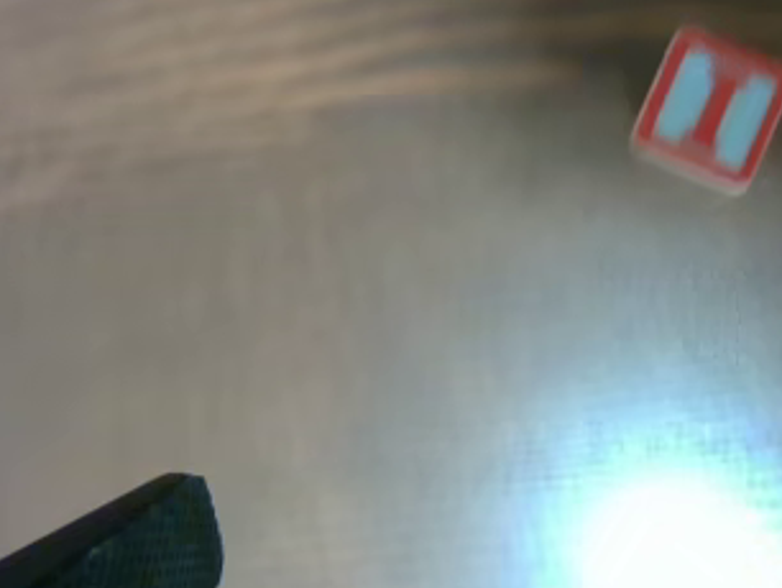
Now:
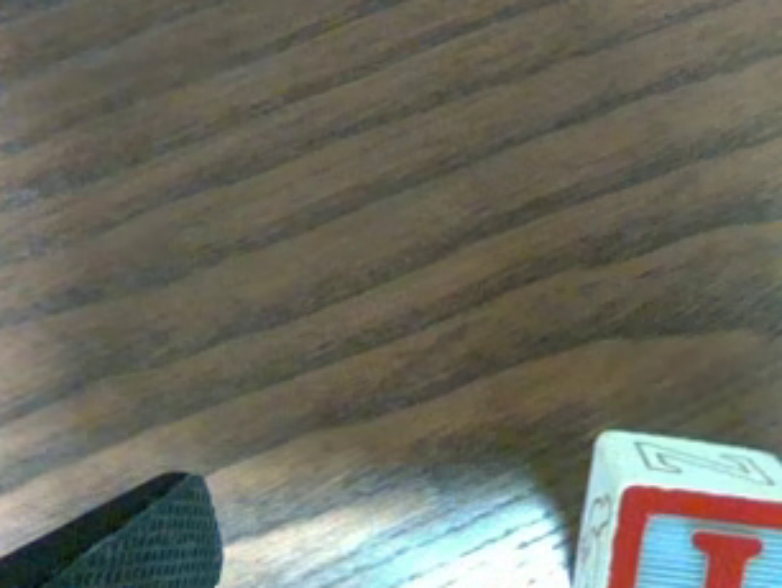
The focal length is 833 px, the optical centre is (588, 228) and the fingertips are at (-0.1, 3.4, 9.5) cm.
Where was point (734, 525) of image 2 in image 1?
[735, 66]
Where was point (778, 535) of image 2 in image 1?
[758, 76]
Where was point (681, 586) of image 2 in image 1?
[695, 95]
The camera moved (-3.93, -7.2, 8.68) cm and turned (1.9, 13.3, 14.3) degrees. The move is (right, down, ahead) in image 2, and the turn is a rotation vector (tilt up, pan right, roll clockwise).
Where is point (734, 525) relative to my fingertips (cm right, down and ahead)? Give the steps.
In image 1: (735, 66)
Lens distortion: small
With the camera's turn undone = (735, 66) rotated by (-1.9, -13.3, -14.3) degrees = (501, 89)
Shift in y = 89 - 525 = -436 px
Pixels from centre = 89 - 228 = -139 px
Depth = (focal length × move down - pixels from centre × move ahead) / shift = (833 × (-7.2) - (-139) × 8.68) / (-436) = (-5997.6 - (-1206.52)) / (-436) = -4791.08 / (-436) = 11.0 cm
Right of the camera = (x - centre x) × depth / focal length = (734 - 588) × 11.0 / 833 = 1.9 cm
Down from the camera = (y - centre y) × depth / focal length = (525 - 228) × 11.0 / 833 = 3.9 cm
From the fingertips = (right, down, depth) - fingertips = (1.9, 3.9, 11.0) - (-0.1, 3.4, 9.5) = (2.0, 0.5, 1.5) cm
Between the fingers? maybe
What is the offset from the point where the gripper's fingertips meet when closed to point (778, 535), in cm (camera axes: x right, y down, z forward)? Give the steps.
In image 1: (758, 76)
Lens distortion: small
With the camera's turn undone = (758, 76) rotated by (-1.9, -13.3, -14.3) degrees = (526, 94)
Shift in y = 94 - 535 = -441 px
Pixels from centre = 94 - 228 = -134 px
Depth = (focal length × move down - pixels from centre × move ahead) / shift = (833 × (-7.2) - (-134) × 8.68) / (-441) = (-5997.6 - (-1163.12)) / (-441) = -4834.48 / (-441) = 11.0 cm
Right of the camera = (x - centre x) × depth / focal length = (778 - 588) × 11.0 / 833 = 2.5 cm
Down from the camera = (y - centre y) × depth / focal length = (535 - 228) × 11.0 / 833 = 4.1 cm
From the fingertips = (right, down, depth) - fingertips = (2.5, 4.1, 11.0) - (-0.1, 3.4, 9.5) = (2.6, 0.7, 1.5) cm
Between the fingers? maybe
